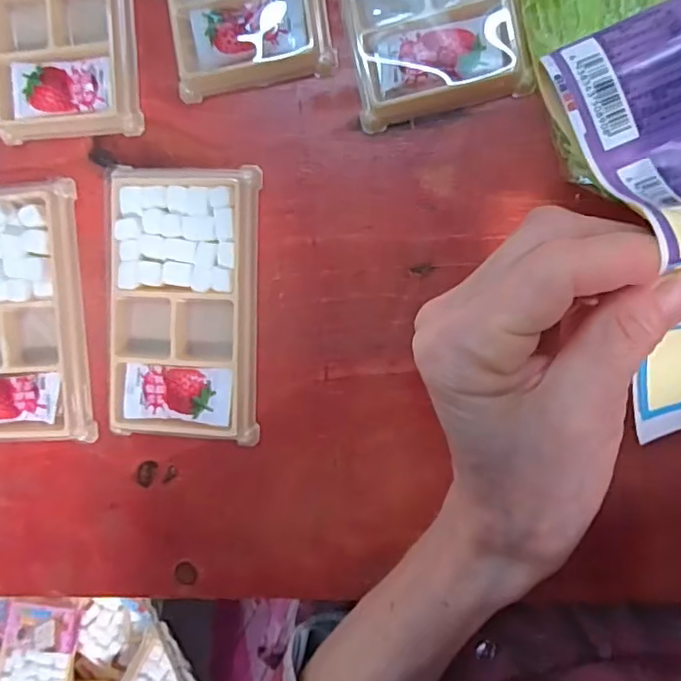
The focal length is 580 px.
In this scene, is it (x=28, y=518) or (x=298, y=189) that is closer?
(x=298, y=189)

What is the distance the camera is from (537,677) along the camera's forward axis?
0.286 meters

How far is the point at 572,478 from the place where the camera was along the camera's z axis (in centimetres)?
16.2

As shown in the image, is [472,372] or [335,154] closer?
[472,372]

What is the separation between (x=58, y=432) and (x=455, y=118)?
256 mm

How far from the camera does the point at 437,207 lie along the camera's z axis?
0.267 m

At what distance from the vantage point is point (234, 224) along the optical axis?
0.279 meters

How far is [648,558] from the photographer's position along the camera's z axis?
269 millimetres

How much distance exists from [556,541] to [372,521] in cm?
13.5

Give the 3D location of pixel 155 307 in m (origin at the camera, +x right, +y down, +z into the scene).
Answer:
(-0.097, -0.019, 0.314)

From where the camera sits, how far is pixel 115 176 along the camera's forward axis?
29.6cm

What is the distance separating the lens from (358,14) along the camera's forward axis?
25.5 cm

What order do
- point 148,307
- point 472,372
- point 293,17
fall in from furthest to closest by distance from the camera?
point 148,307 → point 293,17 → point 472,372

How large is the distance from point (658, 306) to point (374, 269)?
14.3cm

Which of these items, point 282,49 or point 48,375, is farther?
point 48,375

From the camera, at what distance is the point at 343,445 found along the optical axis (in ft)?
0.964

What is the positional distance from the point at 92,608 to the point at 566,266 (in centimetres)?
61.8

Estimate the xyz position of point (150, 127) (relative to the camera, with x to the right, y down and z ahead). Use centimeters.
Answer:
(-9.7, -11.1, 29.7)

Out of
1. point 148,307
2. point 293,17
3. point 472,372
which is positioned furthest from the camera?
point 148,307

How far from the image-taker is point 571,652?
0.285 m

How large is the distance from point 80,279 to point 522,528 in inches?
10.07

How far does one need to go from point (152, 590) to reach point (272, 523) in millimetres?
80

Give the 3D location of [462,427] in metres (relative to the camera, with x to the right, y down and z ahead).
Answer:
(0.035, 0.024, 0.164)
